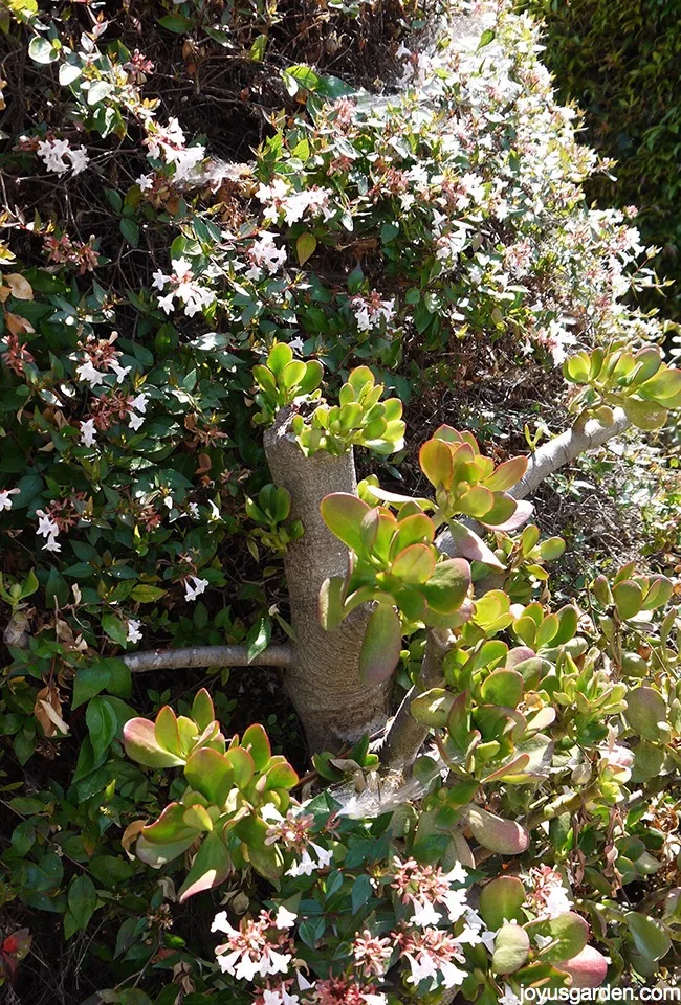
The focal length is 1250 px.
The real-world length of the green leaf at (x=380, y=645) comes to approximately 5.4 centimetres.
Relative to the camera, the green leaf at (x=380, y=645) sits at a depth of 83.7 centimetres.
Side to side, the width of the rosette of leaves at (x=211, y=796) is about 11.8 centimetres.
Side to side, the width of the flower cluster at (x=182, y=289) is about 4.9 centimetres.
Between the flower cluster at (x=182, y=289) and the rosette of leaves at (x=211, y=796), the more distant from the lens is the flower cluster.
